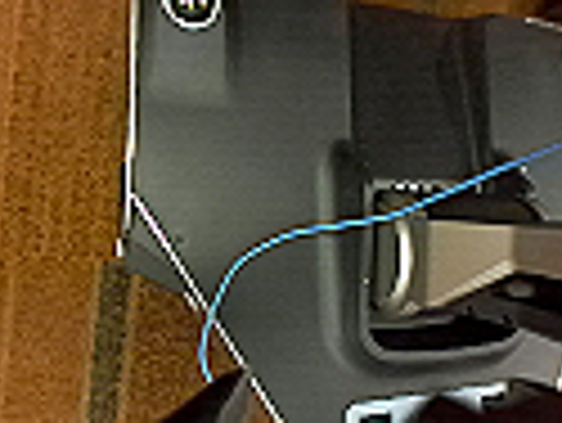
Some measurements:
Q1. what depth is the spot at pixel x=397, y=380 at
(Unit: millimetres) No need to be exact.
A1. 427 mm

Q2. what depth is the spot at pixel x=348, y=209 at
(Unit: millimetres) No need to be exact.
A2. 404 mm

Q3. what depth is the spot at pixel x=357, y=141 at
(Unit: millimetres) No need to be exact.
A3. 478 mm

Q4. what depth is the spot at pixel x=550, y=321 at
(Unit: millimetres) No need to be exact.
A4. 247 mm

